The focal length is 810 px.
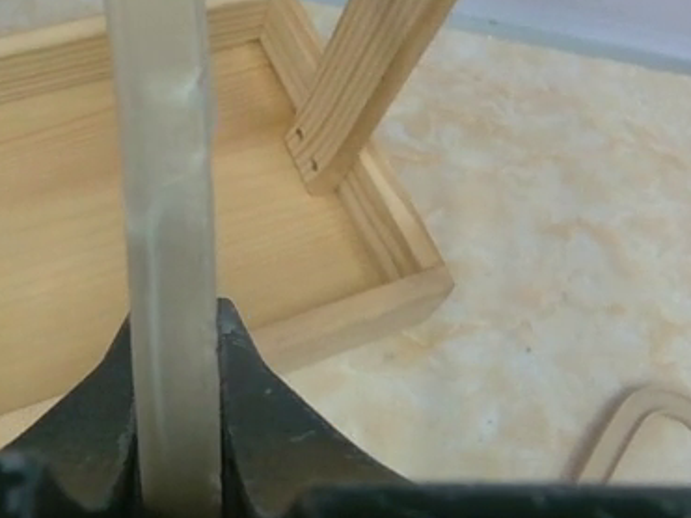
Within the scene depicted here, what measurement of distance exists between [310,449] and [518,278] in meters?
0.461

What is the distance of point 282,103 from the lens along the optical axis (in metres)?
0.535

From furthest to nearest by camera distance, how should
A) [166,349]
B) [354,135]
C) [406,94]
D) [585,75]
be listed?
[585,75] > [406,94] > [354,135] > [166,349]

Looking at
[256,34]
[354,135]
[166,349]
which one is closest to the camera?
[166,349]

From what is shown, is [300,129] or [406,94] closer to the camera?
[300,129]

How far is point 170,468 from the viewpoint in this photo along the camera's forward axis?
0.247 feet

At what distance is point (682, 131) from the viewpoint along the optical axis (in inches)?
24.57

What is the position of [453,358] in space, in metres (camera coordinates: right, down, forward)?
(0.060, 0.058, 0.495)

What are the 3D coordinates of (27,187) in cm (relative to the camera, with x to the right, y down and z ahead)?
(-19.2, -4.3, 46.0)

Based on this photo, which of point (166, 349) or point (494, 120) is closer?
point (166, 349)

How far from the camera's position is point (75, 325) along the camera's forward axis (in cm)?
43.3

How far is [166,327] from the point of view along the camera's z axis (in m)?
0.067

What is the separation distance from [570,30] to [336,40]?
28.3 centimetres

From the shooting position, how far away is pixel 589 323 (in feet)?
1.743

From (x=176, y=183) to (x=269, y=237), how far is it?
1.411 ft

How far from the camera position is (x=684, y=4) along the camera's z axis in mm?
628

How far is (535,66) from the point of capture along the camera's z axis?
2.026ft

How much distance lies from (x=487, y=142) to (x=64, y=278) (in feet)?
0.984

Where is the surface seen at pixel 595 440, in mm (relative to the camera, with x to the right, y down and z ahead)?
(137, 102, 497)

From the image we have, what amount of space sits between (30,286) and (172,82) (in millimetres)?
412

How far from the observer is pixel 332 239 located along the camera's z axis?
1.644ft

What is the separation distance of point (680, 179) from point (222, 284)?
0.335 m

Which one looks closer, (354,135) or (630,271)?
(354,135)
